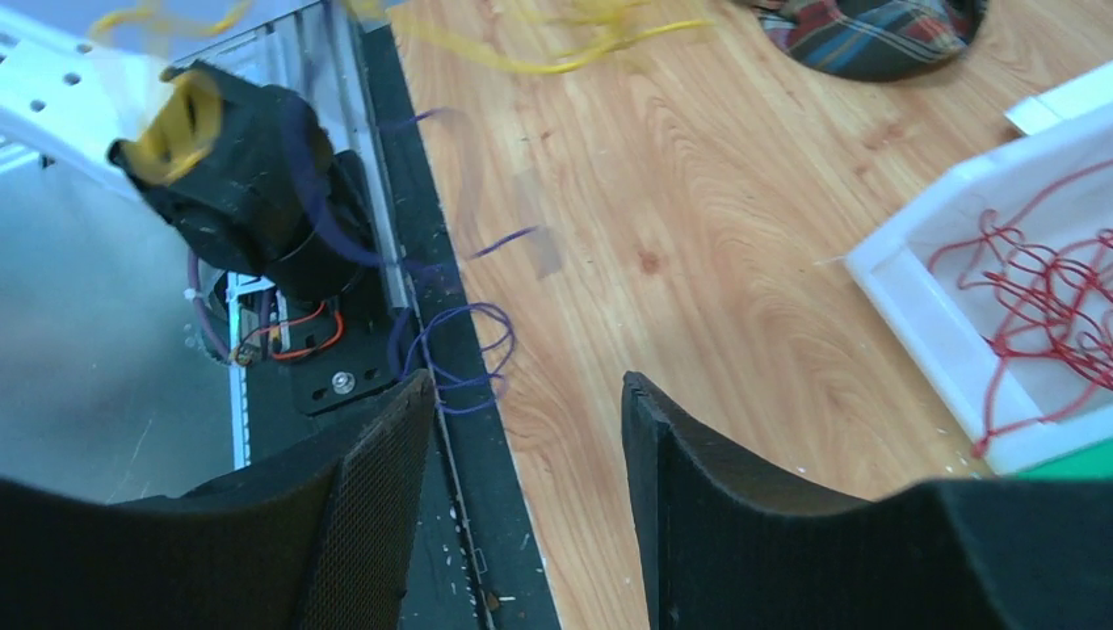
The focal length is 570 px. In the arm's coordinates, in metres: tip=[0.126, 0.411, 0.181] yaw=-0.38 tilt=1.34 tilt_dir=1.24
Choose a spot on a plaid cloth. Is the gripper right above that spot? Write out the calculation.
Plaid cloth: pixel (868, 40)
Going straight down, the gripper lands at: (603, 491)
Offset right in the picture ≈ 0.185 m
Offset up in the picture ≈ 0.270 m
Picture right, in the arm's axes = (cos(yaw), sin(yaw)) = (cos(-0.38), sin(-0.38)) = (0.929, -0.371)
Picture up, in the arm's axes = (-sin(yaw), cos(yaw)) = (0.371, 0.929)
Move = offset right · picture right + offset up · picture up = 0.185 · (0.929, -0.371) + 0.270 · (0.371, 0.929) = (0.272, 0.182) m
New position = tip + move = (0.126, 0.411) + (0.272, 0.182) = (0.398, 0.593) m
Distance to move = √(0.272² + 0.182²) = 0.327 m
Lined up (within 0.02 m)? 0.327 ≥ 0.02, so no
